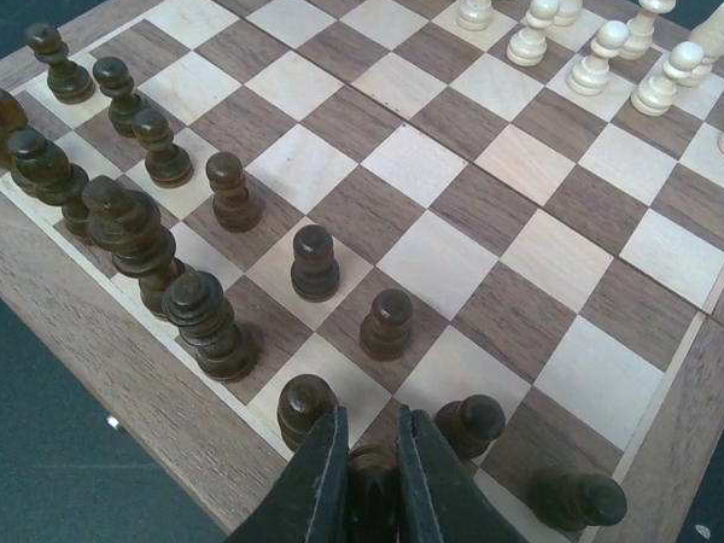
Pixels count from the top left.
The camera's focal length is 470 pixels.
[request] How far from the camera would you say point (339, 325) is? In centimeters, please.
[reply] About 14.7 centimeters.
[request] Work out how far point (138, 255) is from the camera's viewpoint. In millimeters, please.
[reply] About 113 millimeters.
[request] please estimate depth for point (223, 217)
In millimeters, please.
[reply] About 154 millimeters.
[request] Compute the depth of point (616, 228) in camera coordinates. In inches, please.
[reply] About 6.7 inches.
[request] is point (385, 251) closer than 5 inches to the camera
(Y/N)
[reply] N.
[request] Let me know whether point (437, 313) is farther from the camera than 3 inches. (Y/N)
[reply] Y.
